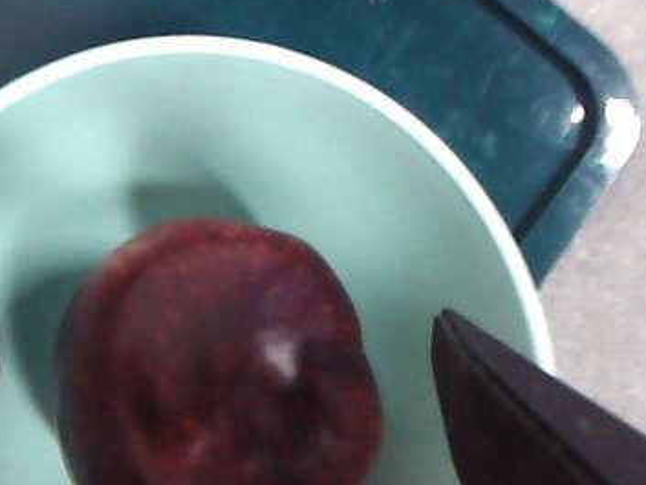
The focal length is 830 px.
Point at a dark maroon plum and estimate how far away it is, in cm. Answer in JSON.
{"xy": [224, 425], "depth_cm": 13.0}
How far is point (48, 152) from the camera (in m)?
0.17
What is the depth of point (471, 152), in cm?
21.8
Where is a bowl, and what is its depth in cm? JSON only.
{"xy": [129, 136], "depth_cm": 17.4}
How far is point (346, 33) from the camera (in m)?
0.22
